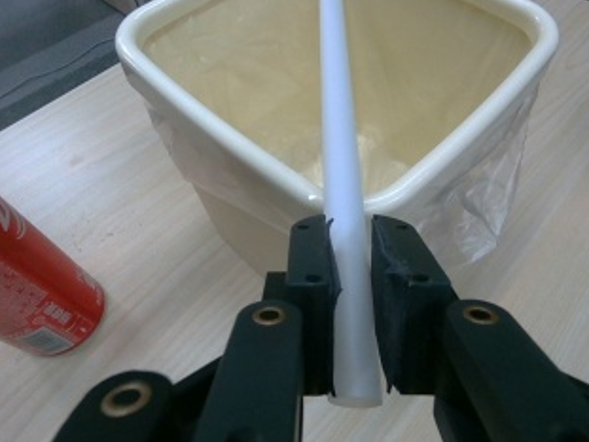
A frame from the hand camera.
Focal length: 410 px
Checking the tub at pixel (249, 156) against the rod at pixel (347, 167), the farther from the camera turns out to be the tub.
Between the tub at pixel (249, 156) and the surface at (358, 107), the distance is 19.2 centimeters.
The Euclidean distance from the rod at pixel (347, 167) to the surface at (468, 351) measures 7.6 centimeters.
